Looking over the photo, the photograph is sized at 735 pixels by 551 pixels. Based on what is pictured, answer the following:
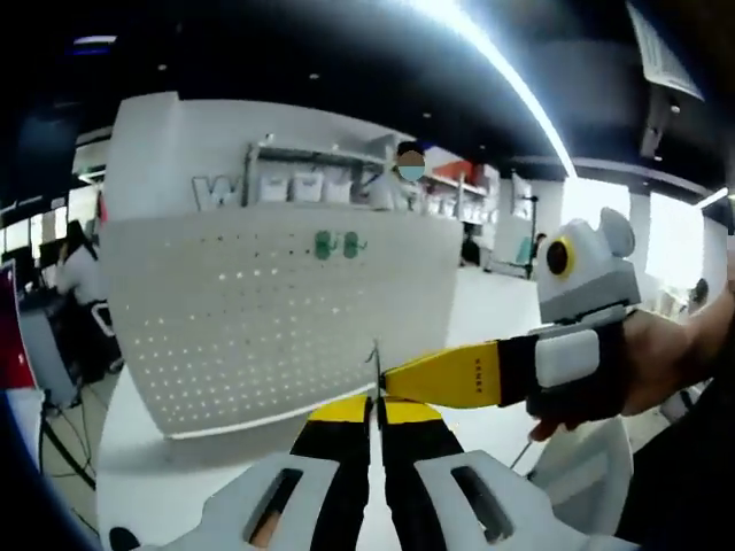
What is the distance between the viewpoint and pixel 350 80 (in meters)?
2.018

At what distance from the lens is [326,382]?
1.429 feet

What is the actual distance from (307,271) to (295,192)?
2.004 metres

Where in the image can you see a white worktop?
(172,482)

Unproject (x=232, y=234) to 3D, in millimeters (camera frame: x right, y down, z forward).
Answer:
(-183, -61, 283)

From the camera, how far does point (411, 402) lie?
0.095 metres

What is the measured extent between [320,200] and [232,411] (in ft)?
7.212

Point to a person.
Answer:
(410, 169)

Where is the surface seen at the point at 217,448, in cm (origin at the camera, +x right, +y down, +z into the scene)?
(-26.2, 28.6, 28.2)

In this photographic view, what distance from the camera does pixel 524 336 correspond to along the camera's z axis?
85mm

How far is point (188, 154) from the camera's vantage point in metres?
1.817

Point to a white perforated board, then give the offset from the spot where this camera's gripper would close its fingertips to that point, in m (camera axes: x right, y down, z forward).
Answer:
(276, 310), offset (-0.140, -0.006, 0.222)

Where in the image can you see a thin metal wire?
[378,367]

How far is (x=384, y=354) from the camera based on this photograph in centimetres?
50.9

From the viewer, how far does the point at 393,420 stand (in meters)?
0.082

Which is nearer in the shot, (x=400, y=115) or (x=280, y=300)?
(x=280, y=300)

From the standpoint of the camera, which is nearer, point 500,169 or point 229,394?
point 229,394

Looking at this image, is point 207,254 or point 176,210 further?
point 176,210

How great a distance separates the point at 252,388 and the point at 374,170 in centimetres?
309.4

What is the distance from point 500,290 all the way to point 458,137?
10.189ft

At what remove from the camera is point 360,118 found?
2830mm
